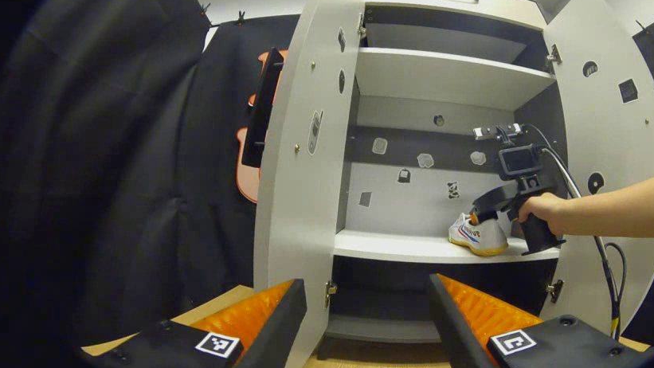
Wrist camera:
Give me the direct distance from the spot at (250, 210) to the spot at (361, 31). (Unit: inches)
30.5in

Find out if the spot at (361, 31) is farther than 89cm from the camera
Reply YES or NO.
NO

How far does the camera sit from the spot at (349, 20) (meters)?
0.338m

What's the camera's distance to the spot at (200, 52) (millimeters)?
857mm

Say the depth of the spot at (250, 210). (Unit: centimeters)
93.8cm

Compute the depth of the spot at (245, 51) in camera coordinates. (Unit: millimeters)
918mm

